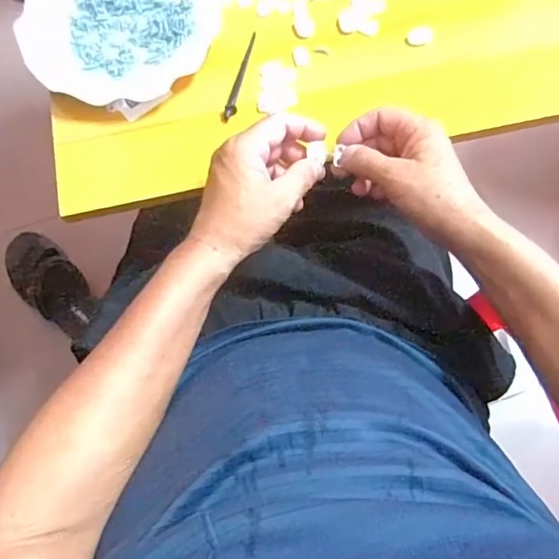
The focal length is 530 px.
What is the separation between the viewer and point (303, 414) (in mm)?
303

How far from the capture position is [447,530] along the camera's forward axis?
24.6cm

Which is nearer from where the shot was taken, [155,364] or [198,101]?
[155,364]

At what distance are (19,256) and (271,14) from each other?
634mm

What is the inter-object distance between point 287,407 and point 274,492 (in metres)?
0.055

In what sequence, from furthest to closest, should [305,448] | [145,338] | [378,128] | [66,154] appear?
[66,154], [378,128], [145,338], [305,448]

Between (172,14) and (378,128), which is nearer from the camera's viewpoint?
(378,128)

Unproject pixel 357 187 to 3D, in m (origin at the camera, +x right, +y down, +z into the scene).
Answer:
(0.068, -0.080, 0.459)

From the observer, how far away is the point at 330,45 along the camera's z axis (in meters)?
0.514

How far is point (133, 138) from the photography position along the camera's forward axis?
49.7 cm

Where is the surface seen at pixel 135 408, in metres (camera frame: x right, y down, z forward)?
(-0.098, 0.088, 0.364)

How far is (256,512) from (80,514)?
5.42 inches

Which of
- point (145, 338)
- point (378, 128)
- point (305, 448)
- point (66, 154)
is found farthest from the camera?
point (66, 154)

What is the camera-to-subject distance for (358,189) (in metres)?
0.459

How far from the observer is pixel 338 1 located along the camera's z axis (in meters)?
0.528

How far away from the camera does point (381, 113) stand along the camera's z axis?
431 millimetres

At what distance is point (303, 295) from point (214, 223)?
12.2 centimetres

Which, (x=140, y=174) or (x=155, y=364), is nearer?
(x=155, y=364)

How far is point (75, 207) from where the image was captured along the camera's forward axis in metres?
0.476

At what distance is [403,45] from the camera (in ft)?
1.671

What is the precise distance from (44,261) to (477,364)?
0.730 metres

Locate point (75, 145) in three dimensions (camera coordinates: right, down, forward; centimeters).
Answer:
(-18.2, -11.9, 49.0)

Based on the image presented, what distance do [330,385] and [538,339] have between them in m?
0.166
